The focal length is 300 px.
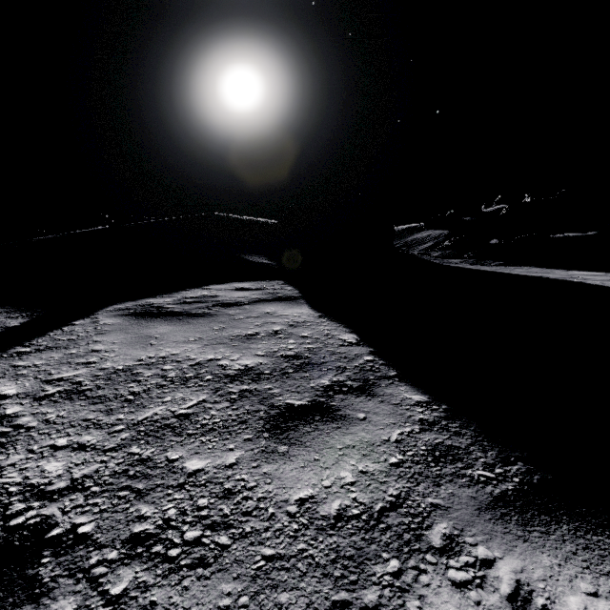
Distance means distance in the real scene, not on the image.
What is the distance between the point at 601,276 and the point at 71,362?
12.9 m

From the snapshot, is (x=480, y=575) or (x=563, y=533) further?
(x=563, y=533)

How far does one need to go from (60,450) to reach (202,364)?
1.02 meters

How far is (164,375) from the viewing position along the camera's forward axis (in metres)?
2.21

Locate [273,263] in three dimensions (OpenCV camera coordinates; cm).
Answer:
(-84, -109, 802)

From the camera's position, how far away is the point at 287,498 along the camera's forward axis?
119 centimetres

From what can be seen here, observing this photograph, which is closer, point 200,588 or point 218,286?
point 200,588

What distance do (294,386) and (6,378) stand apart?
2051 mm

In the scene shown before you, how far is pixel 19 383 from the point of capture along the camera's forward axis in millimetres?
2090

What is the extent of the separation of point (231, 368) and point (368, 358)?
109 cm

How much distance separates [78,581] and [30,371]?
6.46 ft

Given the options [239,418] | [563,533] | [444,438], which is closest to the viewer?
[563,533]

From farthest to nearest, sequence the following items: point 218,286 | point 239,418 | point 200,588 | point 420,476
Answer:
point 218,286 > point 239,418 > point 420,476 > point 200,588

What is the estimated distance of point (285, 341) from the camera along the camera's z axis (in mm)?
2871

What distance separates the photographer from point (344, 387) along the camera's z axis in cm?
203

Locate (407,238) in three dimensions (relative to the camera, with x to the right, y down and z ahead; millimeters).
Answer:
(22109, -14294, 65812)

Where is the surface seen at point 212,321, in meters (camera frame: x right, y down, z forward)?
(-1.07, 0.19, 3.52)

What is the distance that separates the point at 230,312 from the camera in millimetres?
3953

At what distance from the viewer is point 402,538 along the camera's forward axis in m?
1.03

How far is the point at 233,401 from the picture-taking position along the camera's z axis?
1865 millimetres

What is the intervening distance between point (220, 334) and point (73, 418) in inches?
58.8

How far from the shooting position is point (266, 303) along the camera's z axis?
14.5 feet

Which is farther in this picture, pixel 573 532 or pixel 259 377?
pixel 259 377
